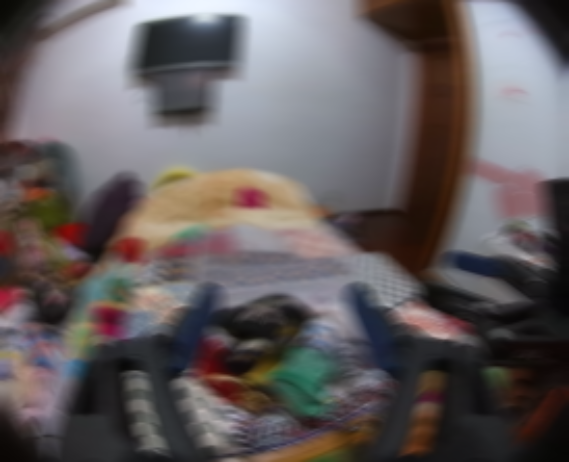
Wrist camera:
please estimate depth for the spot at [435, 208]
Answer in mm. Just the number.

1662

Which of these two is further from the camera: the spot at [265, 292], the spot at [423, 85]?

spot at [423, 85]

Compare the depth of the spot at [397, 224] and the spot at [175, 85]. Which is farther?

spot at [397, 224]

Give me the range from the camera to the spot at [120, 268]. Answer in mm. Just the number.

498

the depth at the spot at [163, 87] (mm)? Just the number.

1017

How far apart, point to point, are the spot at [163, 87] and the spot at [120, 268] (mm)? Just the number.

1187

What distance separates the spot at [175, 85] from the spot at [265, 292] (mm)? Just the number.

1444

